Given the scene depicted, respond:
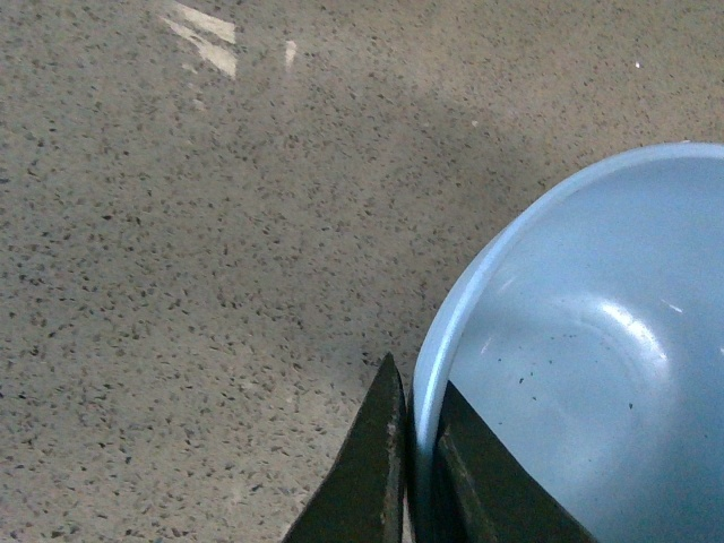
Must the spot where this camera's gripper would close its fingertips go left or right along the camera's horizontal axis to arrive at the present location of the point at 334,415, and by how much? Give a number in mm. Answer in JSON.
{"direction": "left", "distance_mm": 20}

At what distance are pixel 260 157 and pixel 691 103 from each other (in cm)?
26.0

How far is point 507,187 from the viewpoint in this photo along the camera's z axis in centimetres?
22.5

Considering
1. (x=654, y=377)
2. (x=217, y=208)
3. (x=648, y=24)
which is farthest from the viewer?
(x=648, y=24)

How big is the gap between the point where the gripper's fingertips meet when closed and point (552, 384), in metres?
0.061

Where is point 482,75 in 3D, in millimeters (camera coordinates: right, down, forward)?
(64, -108, 238)

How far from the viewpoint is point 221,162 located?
19.4 centimetres

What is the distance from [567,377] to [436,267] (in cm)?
8.3

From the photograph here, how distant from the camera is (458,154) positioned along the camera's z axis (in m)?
0.223

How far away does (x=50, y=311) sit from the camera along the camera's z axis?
0.167m

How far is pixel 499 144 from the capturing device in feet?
0.754

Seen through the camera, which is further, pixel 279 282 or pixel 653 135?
pixel 653 135

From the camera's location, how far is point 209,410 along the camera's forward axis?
0.172 metres

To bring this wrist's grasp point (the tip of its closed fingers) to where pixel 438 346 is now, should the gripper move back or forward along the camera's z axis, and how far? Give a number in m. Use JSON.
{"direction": "back", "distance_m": 0.023}

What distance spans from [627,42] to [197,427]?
315 mm

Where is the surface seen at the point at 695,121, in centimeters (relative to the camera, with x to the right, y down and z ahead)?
(20.0, -9.4, 26.8)

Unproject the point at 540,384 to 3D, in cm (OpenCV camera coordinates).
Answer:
(5.4, 3.2, 13.6)

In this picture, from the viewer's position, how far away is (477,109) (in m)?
0.232

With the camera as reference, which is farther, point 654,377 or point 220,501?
point 220,501

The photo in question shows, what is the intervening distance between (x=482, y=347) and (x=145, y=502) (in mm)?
131

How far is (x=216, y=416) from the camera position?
17.2 centimetres

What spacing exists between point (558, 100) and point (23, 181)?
0.257m

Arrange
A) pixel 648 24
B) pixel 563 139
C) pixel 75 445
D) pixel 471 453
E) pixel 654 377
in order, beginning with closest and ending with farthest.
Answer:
pixel 471 453
pixel 654 377
pixel 75 445
pixel 563 139
pixel 648 24

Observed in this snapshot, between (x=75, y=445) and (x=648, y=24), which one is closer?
(x=75, y=445)

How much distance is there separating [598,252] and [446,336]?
7.2 cm

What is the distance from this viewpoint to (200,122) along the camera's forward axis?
196 millimetres

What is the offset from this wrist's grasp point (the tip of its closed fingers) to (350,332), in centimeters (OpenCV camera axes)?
(-1.4, 0.1, 8.9)
